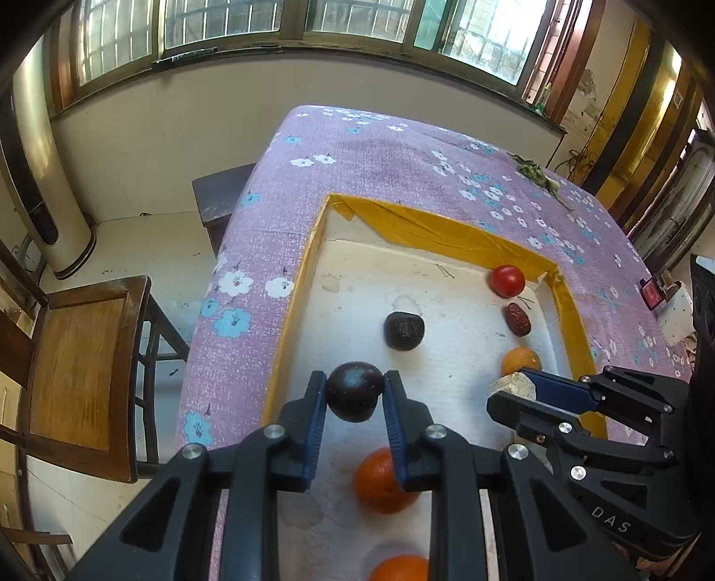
Query: depth of the spot at (x=384, y=469)
A rough figure will do.
Result: 107 millimeters.
Query: Compute the depth of the spot at (x=526, y=210) in camera coordinates. A rough figure will do.
Result: 346 millimeters.
Query: Find which of the spot at (x=281, y=254) and the spot at (x=576, y=195) lies farther from the camera.
Result: The spot at (x=576, y=195).
Query: Tell me the distance from the viewpoint to the spot at (x=372, y=195). A rough figure will do.
Result: 279 millimeters.
Query: Seen from the camera, which is farther off, the spot at (x=393, y=362) or the spot at (x=298, y=254)?
Result: The spot at (x=298, y=254).
Query: Distance of the spot at (x=384, y=469) relative to the spot at (x=526, y=210)? A rough figure will do.
Result: 415 millimeters.
Query: Estimate the true distance between the spot at (x=298, y=254) and the spot at (x=576, y=195). A rough figure will do.
Result: 733 millimeters.
